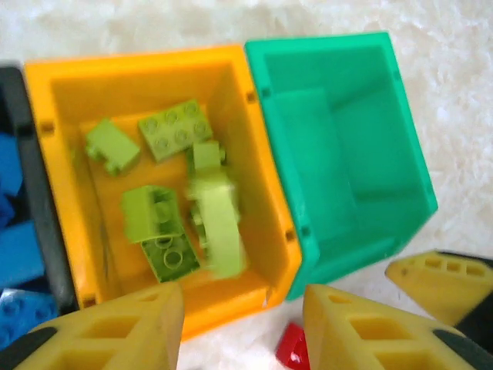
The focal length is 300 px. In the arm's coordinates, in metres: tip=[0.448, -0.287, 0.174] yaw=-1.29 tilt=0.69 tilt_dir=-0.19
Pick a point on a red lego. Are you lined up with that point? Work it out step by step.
Red lego: at (291, 352)
Where the gripper would land if lowered straight down: (178, 260)
Error right in the picture ≈ 0.092 m
Error up in the picture ≈ -0.074 m
Picture right, in the arm's axes = (cos(yaw), sin(yaw)) = (cos(-1.29), sin(-1.29)) = (0.277, -0.961)
Picture up, in the arm's axes = (-sin(yaw), cos(yaw)) = (0.961, 0.277)
Move = error right × picture right + error up × picture up = 0.092 × (0.277, -0.961) + (-0.074) × (0.961, 0.277) = (-0.046, -0.109) m
Goal = tip + move = (0.448, -0.287) + (-0.046, -0.109) = (0.402, -0.396) m
Length of the move = √((-0.046)² + (-0.109)²) = 0.118 m
Lined up (within 0.02 m)? 0.118 ≥ 0.02, so no
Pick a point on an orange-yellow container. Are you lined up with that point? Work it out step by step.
Orange-yellow container: at (72, 92)
Where the gripper would land if lowered straight down: (178, 260)
Error right in the picture ≈ -0.068 m
Error up in the picture ≈ 0.096 m
Picture right, in the arm's axes = (cos(yaw), sin(yaw)) = (cos(-1.29), sin(-1.29)) = (0.277, -0.961)
Picture up, in the arm's axes = (-sin(yaw), cos(yaw)) = (0.961, 0.277)
Move = error right × picture right + error up × picture up = -0.068 × (0.277, -0.961) + 0.096 × (0.961, 0.277) = (0.073, 0.092) m
Goal = tip + move = (0.448, -0.287) + (0.073, 0.092) = (0.521, -0.195) m
Length of the move = √(0.073² + 0.092²) = 0.117 m
Lined up (within 0.02 m)? 0.117 ≥ 0.02, so no
